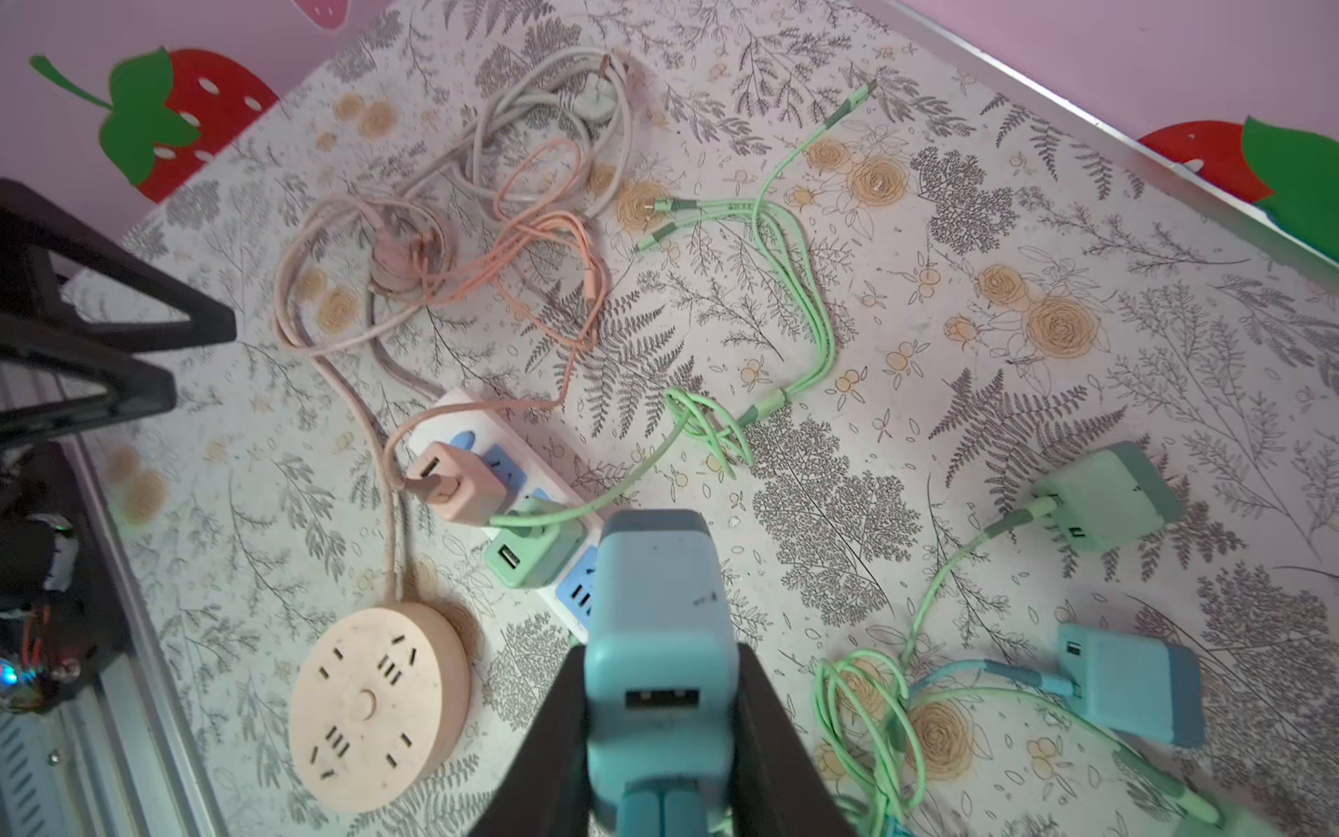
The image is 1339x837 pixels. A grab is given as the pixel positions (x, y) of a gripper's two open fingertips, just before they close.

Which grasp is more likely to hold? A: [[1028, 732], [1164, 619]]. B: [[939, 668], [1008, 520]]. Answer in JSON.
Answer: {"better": "A", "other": "finger_hits_object"}

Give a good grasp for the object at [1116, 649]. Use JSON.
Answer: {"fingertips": [[1028, 642], [1038, 733]]}

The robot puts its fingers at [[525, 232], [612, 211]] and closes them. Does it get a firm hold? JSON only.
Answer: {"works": false, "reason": "finger_hits_object"}

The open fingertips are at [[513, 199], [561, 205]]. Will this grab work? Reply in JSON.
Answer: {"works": false, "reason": "finger_hits_object"}

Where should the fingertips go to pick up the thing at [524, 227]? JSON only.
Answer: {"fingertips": [[557, 269], [604, 235]]}

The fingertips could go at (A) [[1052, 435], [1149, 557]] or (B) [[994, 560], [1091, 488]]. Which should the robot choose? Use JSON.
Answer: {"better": "A", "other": "finger_hits_object"}

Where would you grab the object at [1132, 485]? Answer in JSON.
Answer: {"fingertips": [[1039, 455], [1089, 563]]}

